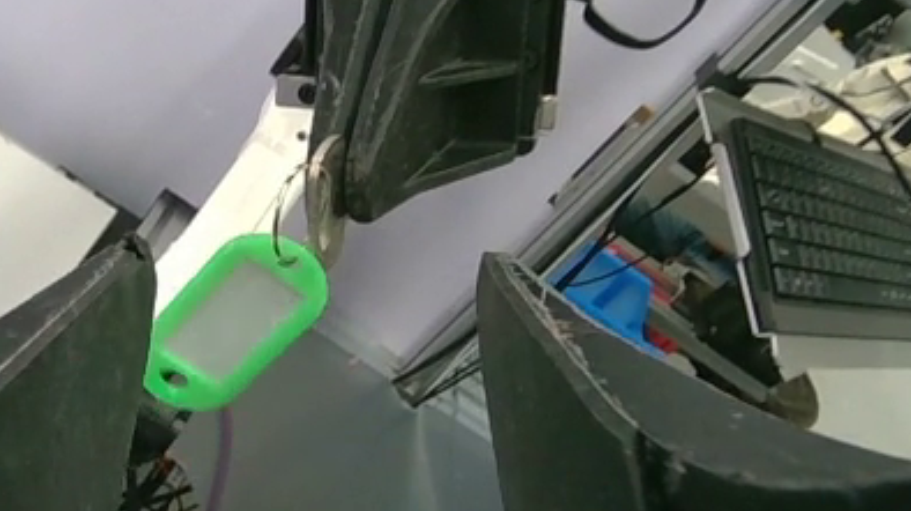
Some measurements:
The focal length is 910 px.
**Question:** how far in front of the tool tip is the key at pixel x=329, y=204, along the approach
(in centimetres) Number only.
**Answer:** 2.4

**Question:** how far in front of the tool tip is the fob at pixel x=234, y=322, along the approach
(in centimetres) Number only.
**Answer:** 0.8

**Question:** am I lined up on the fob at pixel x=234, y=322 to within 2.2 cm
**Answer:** no

